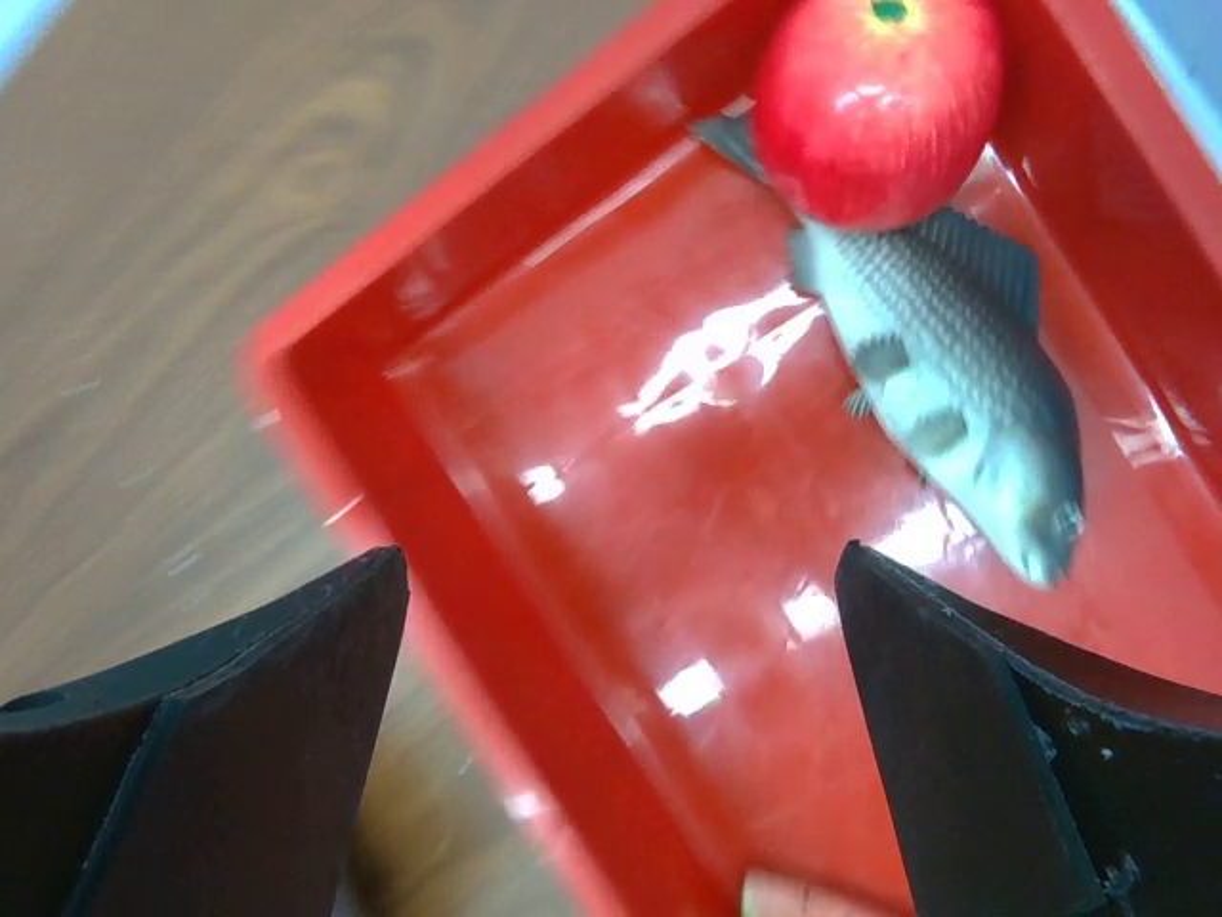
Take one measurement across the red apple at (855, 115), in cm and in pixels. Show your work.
True span ~ 7.5 cm
Edge pixels: (753, 115), (997, 115)
Span in the image = 997 - 753 = 244 px
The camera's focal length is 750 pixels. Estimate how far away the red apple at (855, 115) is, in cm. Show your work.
Distance from the camera = focal length * true span / span in the image = 750 * 7.5 / 244 = 23.1 cm
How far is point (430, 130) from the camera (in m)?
0.328
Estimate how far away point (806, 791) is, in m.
0.331
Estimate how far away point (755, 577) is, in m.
0.322
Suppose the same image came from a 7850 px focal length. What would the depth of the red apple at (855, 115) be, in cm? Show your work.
Distance from the camera = focal length * true span / span in the image = 7850 * 7.5 / 244 = 241.3 cm
